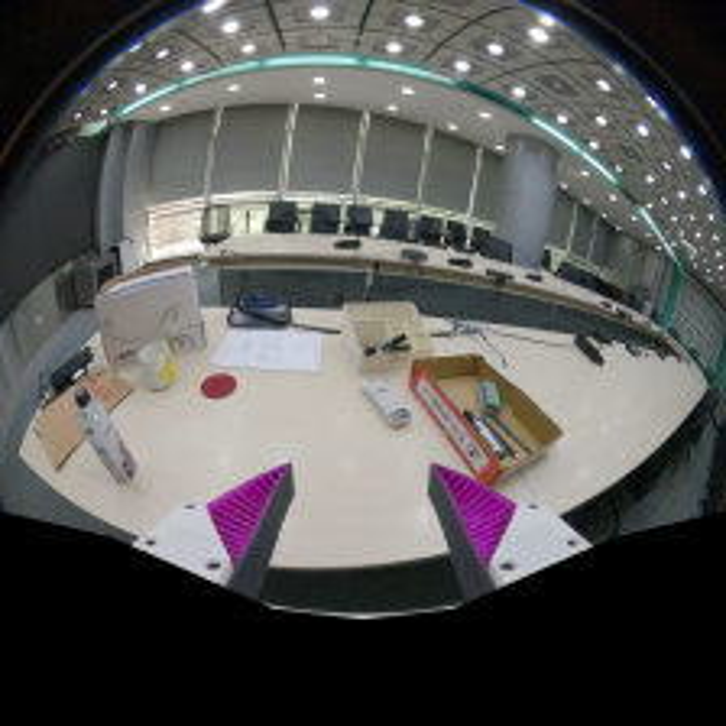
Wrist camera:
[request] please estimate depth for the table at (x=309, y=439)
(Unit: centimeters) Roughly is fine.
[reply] 51
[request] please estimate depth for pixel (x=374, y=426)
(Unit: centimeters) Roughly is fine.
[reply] 57
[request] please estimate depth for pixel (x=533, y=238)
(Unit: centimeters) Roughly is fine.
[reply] 363
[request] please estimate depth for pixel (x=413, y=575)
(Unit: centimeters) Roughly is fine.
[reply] 102
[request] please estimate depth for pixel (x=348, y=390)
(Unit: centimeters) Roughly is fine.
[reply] 65
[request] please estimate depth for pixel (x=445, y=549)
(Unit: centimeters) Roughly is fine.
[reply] 35
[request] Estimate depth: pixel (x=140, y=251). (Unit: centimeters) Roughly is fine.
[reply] 346
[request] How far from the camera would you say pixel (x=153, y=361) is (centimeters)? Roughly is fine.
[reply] 50
